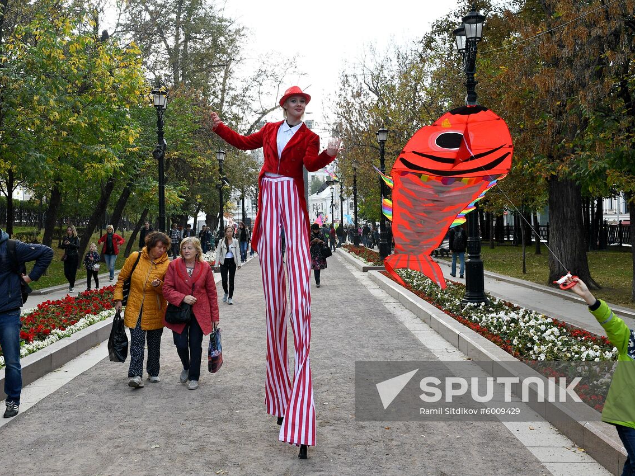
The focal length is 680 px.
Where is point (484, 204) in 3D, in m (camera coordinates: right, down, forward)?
(6.98, -1.38, 28.24)

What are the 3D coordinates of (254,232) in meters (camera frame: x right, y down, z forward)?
(-0.47, -0.04, 5.11)

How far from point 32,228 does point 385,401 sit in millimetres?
46315

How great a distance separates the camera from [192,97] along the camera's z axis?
101 ft

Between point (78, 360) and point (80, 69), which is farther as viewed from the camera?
point (80, 69)

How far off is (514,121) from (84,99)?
38.2ft

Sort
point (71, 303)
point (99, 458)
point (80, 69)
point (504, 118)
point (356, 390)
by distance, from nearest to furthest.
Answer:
1. point (99, 458)
2. point (356, 390)
3. point (71, 303)
4. point (504, 118)
5. point (80, 69)

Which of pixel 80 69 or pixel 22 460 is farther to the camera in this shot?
pixel 80 69

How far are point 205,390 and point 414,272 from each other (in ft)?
43.3

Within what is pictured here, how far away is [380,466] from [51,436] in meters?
2.77

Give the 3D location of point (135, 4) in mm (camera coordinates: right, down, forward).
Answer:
(-8124, -10420, 30364)

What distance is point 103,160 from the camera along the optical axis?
65.1 feet

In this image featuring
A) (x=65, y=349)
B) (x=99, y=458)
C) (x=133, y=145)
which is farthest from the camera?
(x=133, y=145)

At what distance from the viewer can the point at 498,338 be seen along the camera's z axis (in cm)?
885

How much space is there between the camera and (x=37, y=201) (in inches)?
1907

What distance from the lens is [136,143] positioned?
981 inches

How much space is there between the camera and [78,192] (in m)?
28.2

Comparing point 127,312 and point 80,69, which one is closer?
point 127,312

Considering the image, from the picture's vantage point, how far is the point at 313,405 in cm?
474

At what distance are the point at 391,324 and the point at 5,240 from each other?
7.24 metres

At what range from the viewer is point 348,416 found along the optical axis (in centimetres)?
601

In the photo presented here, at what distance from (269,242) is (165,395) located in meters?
2.84

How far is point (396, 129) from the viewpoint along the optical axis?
32670 millimetres
